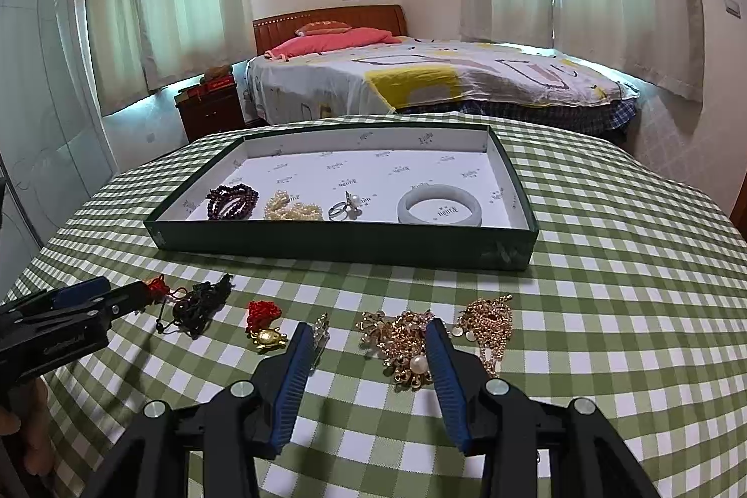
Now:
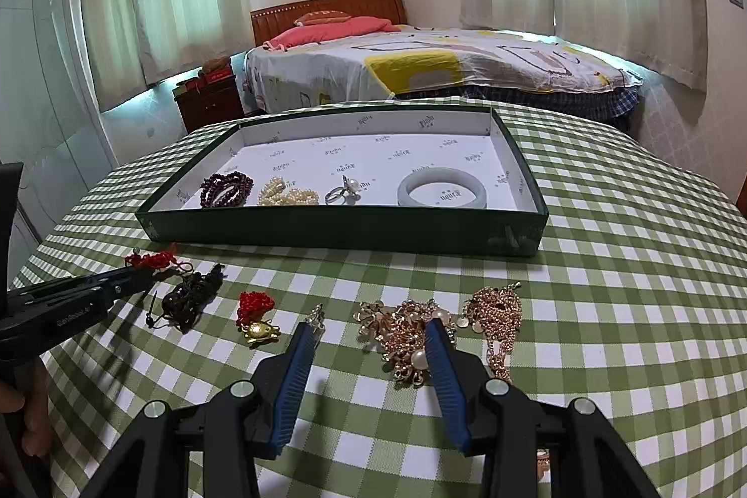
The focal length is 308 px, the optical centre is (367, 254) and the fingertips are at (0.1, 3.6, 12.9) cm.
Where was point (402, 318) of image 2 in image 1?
[402, 327]
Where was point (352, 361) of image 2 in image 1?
[355, 366]
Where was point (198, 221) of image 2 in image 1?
[205, 232]
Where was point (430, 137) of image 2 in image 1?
[429, 153]
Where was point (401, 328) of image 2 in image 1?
[401, 336]
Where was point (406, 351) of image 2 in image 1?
[405, 357]
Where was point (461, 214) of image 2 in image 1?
[456, 231]
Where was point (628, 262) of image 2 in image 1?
[615, 275]
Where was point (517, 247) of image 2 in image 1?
[509, 261]
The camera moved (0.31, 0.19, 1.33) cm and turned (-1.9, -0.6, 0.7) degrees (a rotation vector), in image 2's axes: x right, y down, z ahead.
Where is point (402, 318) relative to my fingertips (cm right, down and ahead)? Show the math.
Match in image 1: (402, 327)
Lens distortion: small
With the camera's turn undone = (402, 327) rotated by (1.9, 0.6, -0.7) degrees = (406, 316)
Shift in x = 406 - 402 = 4 px, too small to triangulate
Depth by eye ≈ 14.9 cm
Right of the camera = (x - centre x) × depth / focal length = (402 - 367) × 14.9 / 308 = 1.7 cm
Down from the camera = (y - centre y) × depth / focal length = (318 - 254) × 14.9 / 308 = 3.1 cm
Offset = (right, down, depth) - fingertips = (1.7, 3.1, 14.9) - (0.1, 3.6, 12.9) = (1.6, -0.5, 2.0) cm
Between the fingers? no
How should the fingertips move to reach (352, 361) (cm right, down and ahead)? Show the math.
Match in image 1: (355, 366)
Lens distortion: small
With the camera's turn undone = (355, 366) rotated by (1.9, 0.6, -0.7) degrees = (360, 355)
Shift in x = 360 - 352 = 8 px, too small to triangulate
Depth by eye ≈ 14.2 cm
Right of the camera ≈ -0.7 cm
Down from the camera ≈ 5.2 cm
Offset = (right, down, depth) - fingertips = (-0.7, 5.2, 14.2) - (0.1, 3.6, 12.9) = (-0.8, 1.6, 1.3) cm
Between the fingers? maybe
